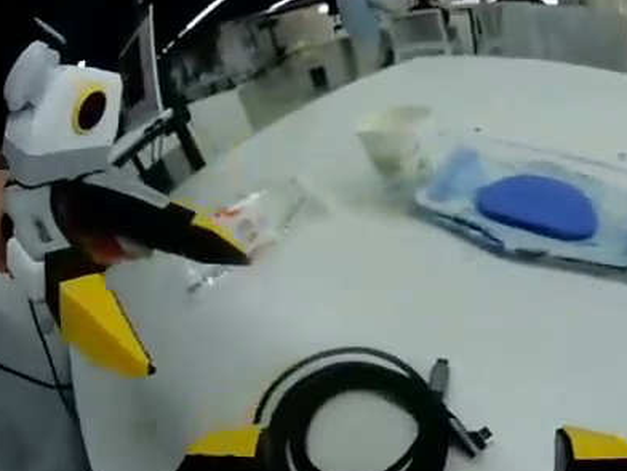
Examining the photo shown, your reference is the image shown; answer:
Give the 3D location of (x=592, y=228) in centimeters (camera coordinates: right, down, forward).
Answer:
(21.1, -1.3, 19.6)

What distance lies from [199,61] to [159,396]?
5723 mm

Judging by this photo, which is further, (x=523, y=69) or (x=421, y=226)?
(x=523, y=69)

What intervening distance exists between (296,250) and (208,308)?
0.103 metres

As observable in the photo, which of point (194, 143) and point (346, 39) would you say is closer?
point (194, 143)

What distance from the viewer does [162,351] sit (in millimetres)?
293

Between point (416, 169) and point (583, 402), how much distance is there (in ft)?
0.790

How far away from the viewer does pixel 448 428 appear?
13.5 centimetres

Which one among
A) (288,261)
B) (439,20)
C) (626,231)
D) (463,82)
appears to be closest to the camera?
(626,231)

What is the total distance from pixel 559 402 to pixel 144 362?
0.197 m

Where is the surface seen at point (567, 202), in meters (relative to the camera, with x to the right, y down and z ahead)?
(0.209, -0.035, 0.226)

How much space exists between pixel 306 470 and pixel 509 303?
0.166 metres

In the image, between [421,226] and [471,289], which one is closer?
[471,289]

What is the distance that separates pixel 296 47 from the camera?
5.079 meters

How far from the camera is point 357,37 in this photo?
3234mm

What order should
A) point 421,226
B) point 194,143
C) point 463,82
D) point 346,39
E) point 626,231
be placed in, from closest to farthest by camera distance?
point 626,231 → point 421,226 → point 463,82 → point 194,143 → point 346,39

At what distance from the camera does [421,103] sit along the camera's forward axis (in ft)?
1.884

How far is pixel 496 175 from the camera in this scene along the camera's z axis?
0.291 meters

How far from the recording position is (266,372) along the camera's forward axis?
22.7 cm

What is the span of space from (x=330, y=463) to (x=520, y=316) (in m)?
0.150

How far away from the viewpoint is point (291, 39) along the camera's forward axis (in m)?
5.050

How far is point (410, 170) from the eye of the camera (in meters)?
0.302

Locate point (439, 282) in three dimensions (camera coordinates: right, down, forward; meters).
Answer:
(0.090, 0.034, 0.230)
